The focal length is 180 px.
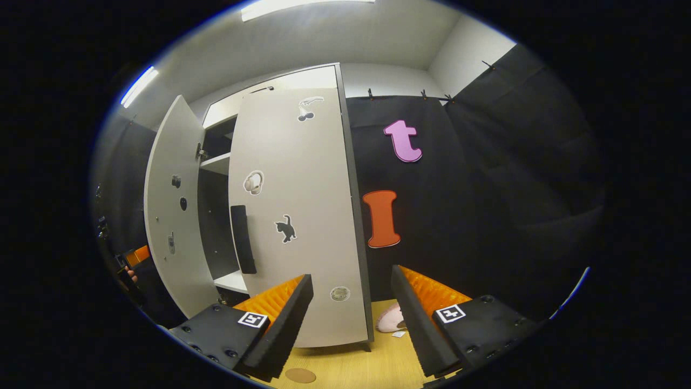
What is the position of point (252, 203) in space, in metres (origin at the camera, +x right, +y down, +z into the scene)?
(-0.223, 0.015, 0.365)

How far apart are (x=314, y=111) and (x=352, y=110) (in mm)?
665

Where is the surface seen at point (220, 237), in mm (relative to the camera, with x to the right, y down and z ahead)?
(-476, 168, 506)

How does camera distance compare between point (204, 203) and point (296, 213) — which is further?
point (204, 203)

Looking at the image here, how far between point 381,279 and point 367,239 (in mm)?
268

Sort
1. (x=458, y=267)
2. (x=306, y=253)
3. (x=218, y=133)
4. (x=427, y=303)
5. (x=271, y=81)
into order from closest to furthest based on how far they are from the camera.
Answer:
1. (x=427, y=303)
2. (x=306, y=253)
3. (x=271, y=81)
4. (x=218, y=133)
5. (x=458, y=267)

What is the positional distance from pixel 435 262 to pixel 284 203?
33.04 inches

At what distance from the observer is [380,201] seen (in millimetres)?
836

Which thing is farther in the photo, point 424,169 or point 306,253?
point 424,169

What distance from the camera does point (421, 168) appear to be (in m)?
0.847

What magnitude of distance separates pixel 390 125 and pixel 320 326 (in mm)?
1065

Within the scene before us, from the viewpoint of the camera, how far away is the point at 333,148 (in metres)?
0.375

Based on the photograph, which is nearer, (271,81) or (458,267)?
(271,81)

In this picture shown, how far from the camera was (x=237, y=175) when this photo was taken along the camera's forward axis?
0.376 m

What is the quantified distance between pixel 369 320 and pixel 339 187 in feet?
1.295

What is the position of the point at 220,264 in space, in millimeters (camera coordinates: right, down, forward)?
(-466, 275, 465)

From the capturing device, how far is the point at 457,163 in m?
0.829

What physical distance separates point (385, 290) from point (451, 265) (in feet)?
1.312

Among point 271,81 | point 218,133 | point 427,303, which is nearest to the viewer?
point 427,303

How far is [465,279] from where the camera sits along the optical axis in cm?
75.2

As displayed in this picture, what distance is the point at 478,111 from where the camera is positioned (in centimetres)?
66.3

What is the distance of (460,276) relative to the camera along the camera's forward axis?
761 mm

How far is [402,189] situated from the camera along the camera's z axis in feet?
2.757
